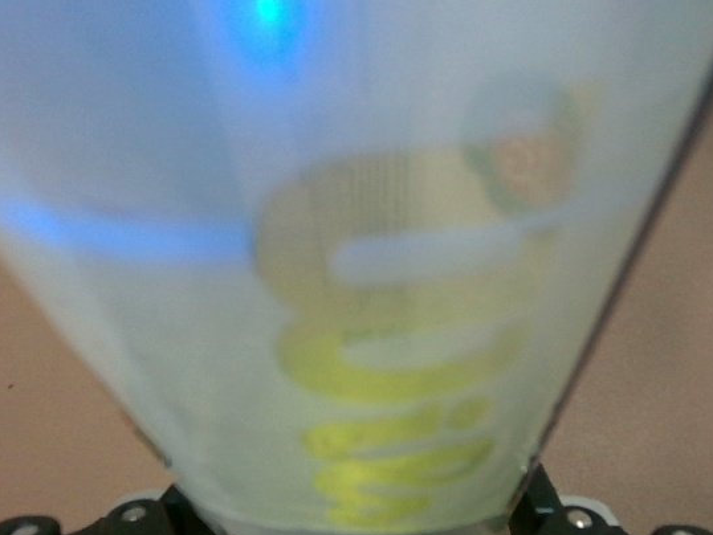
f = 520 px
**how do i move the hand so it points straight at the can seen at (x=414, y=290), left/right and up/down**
Move 0.012 m right and 0.068 m up.

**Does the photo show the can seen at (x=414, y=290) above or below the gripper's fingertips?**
In the photo, the can seen at (x=414, y=290) is above the gripper's fingertips.

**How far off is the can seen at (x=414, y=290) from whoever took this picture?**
Maybe 0.075 m.

